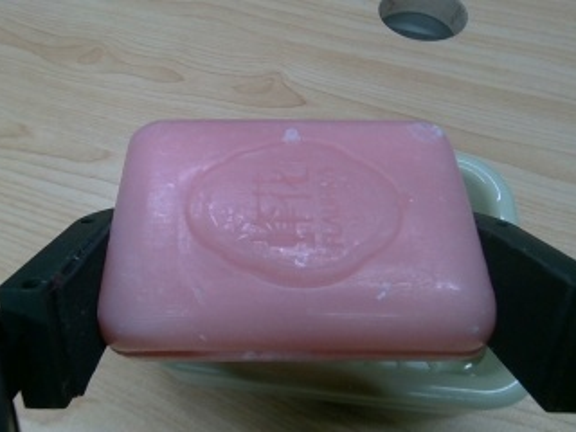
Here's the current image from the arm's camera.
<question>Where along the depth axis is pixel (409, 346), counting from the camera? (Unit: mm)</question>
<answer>71 mm</answer>
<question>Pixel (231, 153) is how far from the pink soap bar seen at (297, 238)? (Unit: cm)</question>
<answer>2.3 cm</answer>
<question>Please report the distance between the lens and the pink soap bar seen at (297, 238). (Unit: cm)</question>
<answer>7.3 cm</answer>
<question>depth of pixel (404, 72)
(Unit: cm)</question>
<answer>21.0 cm</answer>
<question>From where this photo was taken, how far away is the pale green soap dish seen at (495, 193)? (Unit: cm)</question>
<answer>13.9 cm</answer>
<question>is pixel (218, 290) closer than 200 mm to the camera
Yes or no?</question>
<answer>Yes</answer>
